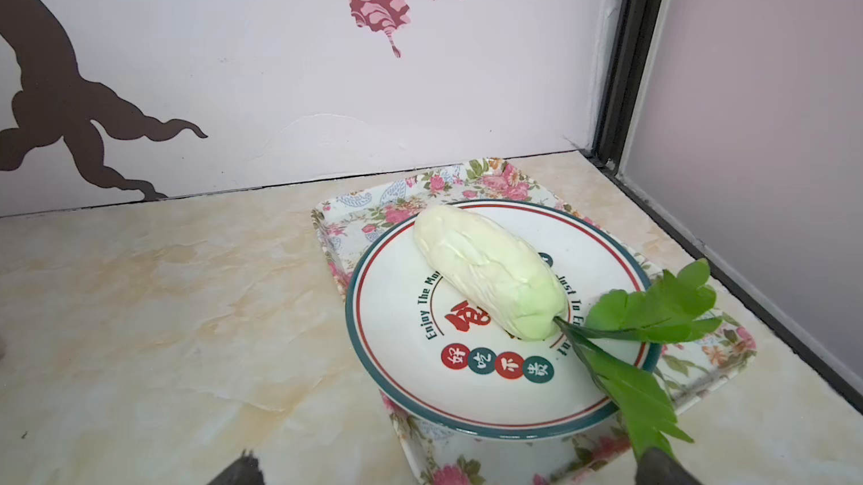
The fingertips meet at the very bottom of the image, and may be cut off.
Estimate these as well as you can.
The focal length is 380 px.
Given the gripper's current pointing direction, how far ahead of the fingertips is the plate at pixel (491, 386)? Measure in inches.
4.3 in
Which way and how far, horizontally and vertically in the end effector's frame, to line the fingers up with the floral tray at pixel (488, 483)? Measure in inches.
0.7 in right and 3.5 in down
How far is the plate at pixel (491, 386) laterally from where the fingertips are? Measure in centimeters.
2.3 cm right
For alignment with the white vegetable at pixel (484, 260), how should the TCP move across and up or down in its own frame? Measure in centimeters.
2.1 cm right and 2.6 cm down
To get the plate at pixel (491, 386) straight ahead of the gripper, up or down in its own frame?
down
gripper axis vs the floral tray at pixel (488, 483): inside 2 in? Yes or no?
no
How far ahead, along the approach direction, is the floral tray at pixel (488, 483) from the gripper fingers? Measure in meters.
0.060 m
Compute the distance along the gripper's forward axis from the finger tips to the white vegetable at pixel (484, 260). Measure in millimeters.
162 mm
